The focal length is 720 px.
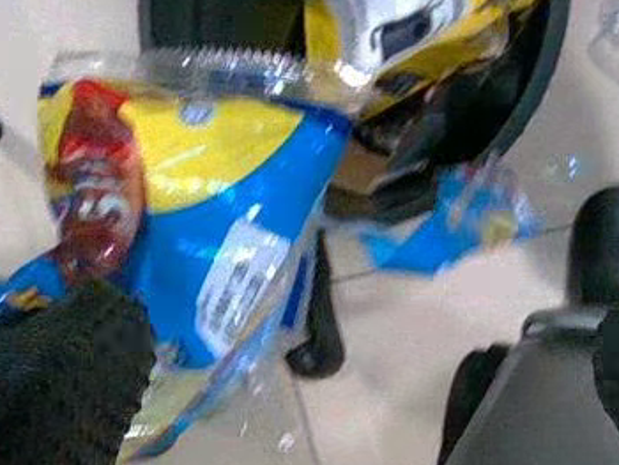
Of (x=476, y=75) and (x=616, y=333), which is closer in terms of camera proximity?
(x=616, y=333)

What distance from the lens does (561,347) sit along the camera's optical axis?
0.948 feet

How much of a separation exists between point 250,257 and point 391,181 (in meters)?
0.348

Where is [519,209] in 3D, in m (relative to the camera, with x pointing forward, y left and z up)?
(0.358, -0.106, 0.011)

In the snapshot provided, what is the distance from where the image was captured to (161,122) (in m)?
0.163

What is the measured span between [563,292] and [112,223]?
0.517 meters

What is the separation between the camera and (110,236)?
0.164 metres

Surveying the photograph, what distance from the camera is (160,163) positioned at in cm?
16.3

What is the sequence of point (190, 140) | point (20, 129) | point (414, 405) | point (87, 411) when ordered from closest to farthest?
point (87, 411)
point (190, 140)
point (414, 405)
point (20, 129)

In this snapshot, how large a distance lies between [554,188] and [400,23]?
20.0cm

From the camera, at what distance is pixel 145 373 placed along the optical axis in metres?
0.100

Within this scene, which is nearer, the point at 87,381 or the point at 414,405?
the point at 87,381

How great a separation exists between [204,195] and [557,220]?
0.499 meters

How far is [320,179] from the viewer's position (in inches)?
6.27

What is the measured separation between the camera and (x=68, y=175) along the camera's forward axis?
0.552 feet

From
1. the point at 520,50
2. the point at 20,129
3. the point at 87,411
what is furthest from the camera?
the point at 20,129

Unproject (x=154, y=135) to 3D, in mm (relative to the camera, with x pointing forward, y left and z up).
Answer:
(164, 35, 22)

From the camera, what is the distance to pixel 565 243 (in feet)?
1.971

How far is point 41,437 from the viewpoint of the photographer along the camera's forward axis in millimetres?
70

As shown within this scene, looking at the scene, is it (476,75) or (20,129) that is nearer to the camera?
(476,75)

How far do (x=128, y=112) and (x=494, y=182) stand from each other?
0.232 metres

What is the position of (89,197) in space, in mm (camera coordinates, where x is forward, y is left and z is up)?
(165, 51, 8)

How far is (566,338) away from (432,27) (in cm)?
26.0
